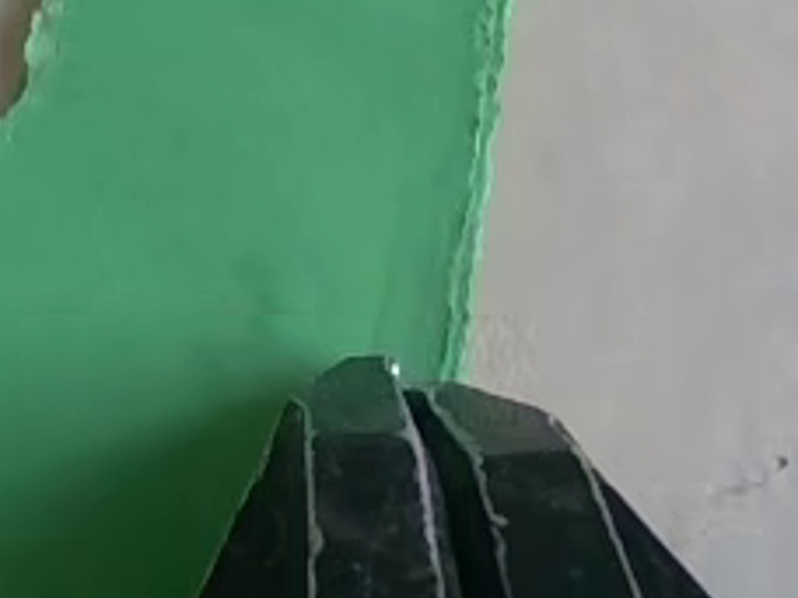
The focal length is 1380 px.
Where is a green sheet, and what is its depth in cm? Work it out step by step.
Pixel: (225, 197)
Opposite edges: (30, 66), (478, 236)
Apparent size = √((478 - 30)² + (236 - 66)²) = 479 px
Physical size ≈ 4.0 cm
Depth = focal length × physical size / apparent size = 1380 × 4.0 / 479 = 11.5 cm
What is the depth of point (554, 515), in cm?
7.6
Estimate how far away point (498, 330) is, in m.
0.111
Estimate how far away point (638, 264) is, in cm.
11.5
